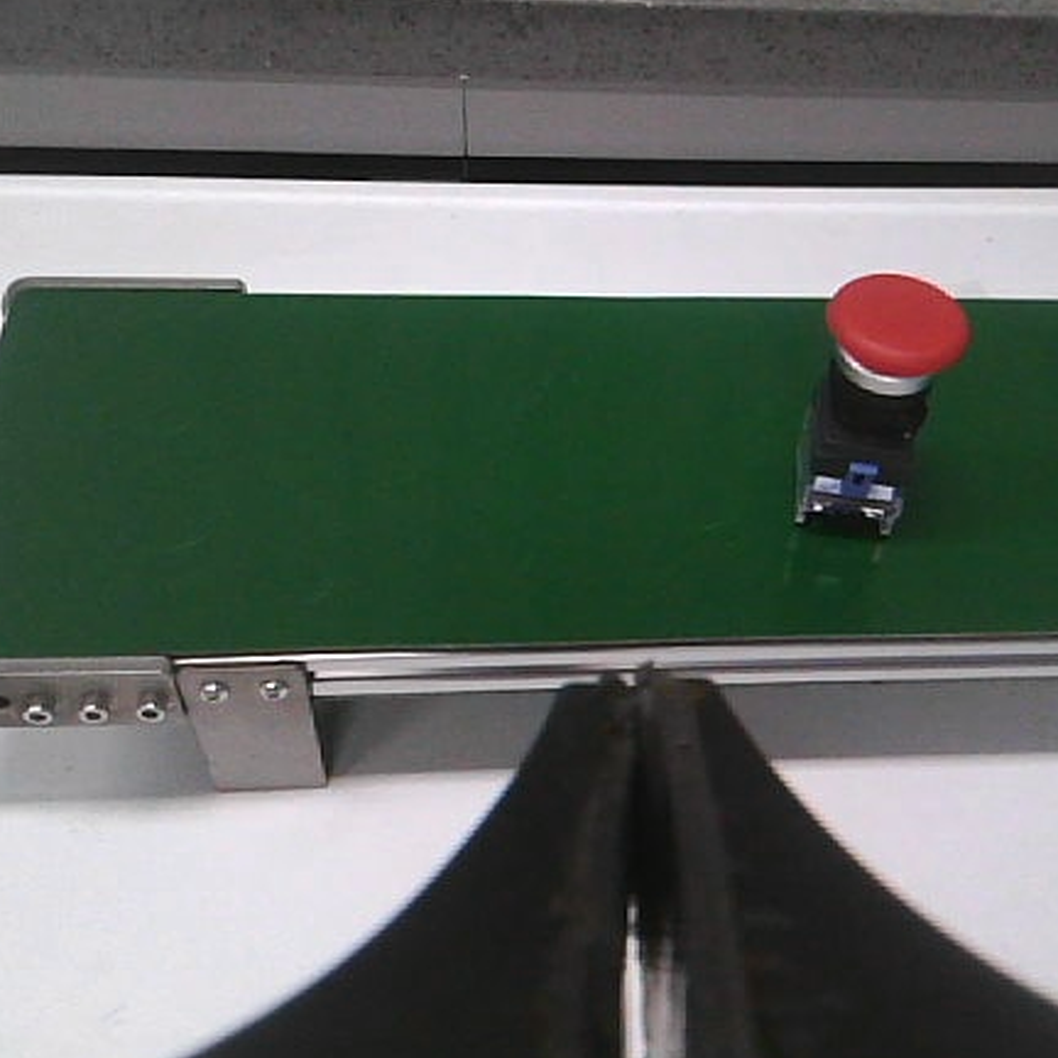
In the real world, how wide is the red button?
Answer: 0.037 metres.
